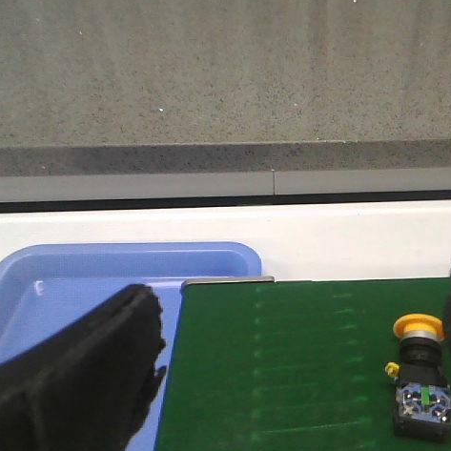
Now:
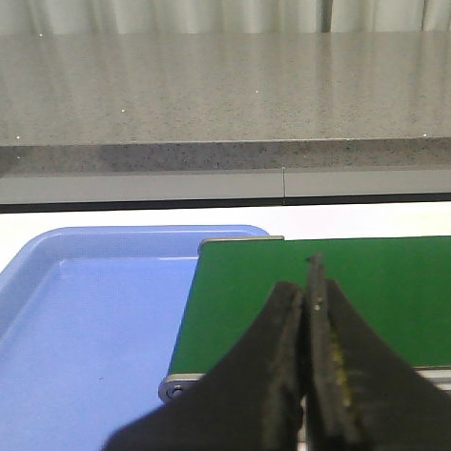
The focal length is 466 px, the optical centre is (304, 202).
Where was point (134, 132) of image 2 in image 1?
[105, 128]
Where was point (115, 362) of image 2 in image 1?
hidden
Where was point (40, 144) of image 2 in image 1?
[0, 147]
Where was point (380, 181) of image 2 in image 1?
[378, 181]
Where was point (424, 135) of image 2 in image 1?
[428, 137]
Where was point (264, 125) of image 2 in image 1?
[251, 118]
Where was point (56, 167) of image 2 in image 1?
[21, 170]
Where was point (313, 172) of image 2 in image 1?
[305, 172]
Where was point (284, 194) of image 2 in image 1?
[274, 192]
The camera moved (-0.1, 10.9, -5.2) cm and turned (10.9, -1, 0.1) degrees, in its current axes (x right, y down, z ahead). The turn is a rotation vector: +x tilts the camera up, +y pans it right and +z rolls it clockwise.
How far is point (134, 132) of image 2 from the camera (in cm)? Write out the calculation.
Match in image 1: (105, 128)
Lens distortion: small
With the camera's turn undone = (105, 128) rotated by (-10.9, 1, -0.1) degrees = (117, 218)
Shift in y = 218 - 132 = 86 px
Pixels from centre = 218 - 202 = 16 px
Depth = (focal length * move down - pixels from centre * move ahead) / shift = (466 * 10.9 - 16 * (-5.2)) / 86 = (5079.4 - (-83.2)) / 86 = 5162.6 / 86 = 60.0 cm
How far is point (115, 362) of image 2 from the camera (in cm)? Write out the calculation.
Match in image 1: hidden, so can't triangulate
Depth ~ 40.1 cm
